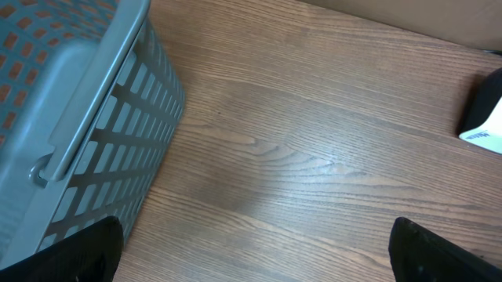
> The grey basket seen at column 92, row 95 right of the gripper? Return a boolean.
False
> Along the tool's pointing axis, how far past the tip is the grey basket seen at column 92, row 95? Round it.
Around 8 centimeters.
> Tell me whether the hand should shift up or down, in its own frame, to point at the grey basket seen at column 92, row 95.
Up.
